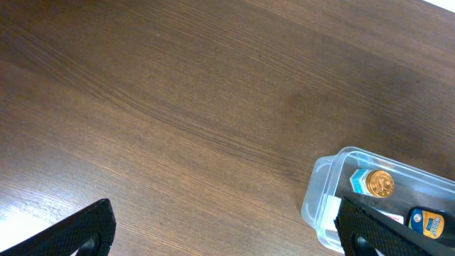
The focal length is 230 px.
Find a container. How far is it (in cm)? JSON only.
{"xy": [416, 187], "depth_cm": 39.5}
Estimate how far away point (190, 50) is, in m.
0.42
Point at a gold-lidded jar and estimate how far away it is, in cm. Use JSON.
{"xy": [379, 180], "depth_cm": 34.0}
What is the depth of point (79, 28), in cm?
41.3
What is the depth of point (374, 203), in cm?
38.8
